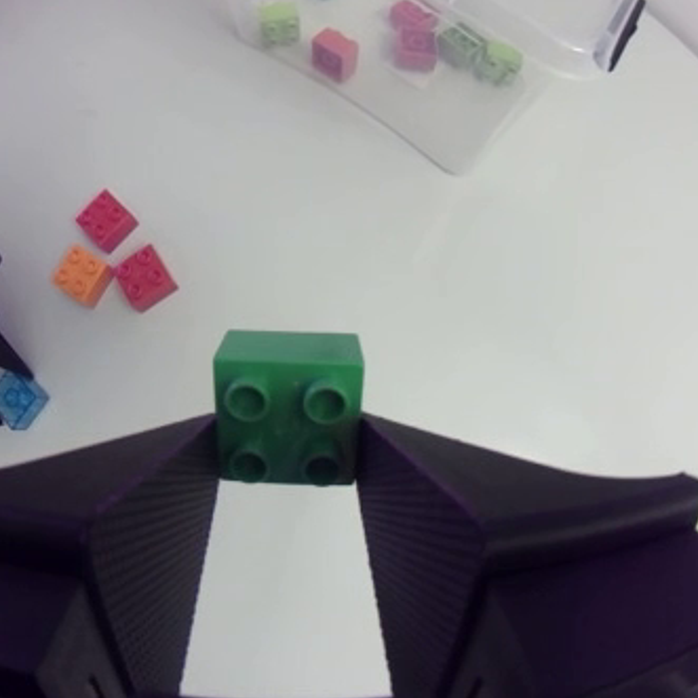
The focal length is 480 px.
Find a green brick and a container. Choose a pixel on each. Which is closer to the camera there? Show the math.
Green brick: at (294, 401), depth ≈ 9.4 cm
Container: at (564, 39), depth ≈ 15.6 cm
Comparison: 9.4 < 15.6
Closer: green brick
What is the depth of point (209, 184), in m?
0.336
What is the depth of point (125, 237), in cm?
32.5
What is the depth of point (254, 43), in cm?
36.0
